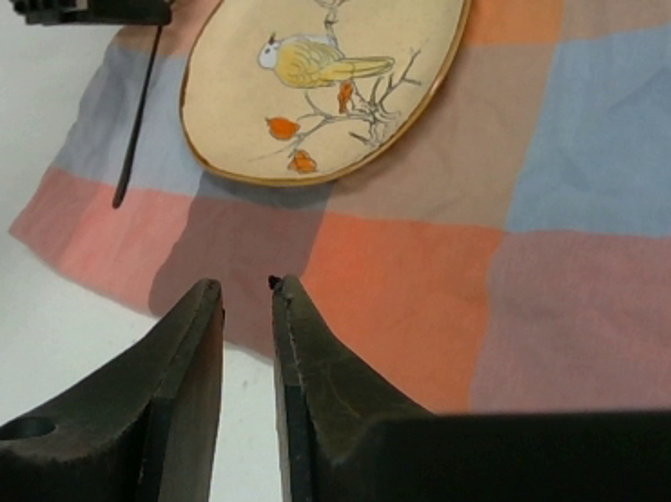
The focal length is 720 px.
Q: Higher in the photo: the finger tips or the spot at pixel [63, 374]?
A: the finger tips
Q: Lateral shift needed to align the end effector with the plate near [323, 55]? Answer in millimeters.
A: right: 38 mm
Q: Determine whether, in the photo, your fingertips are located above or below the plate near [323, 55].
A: below
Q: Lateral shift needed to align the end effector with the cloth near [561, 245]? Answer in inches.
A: right: 5 in
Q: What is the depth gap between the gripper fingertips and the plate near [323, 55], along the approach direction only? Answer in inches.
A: ~10 in
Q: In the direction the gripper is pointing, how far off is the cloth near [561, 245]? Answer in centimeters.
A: ~9 cm
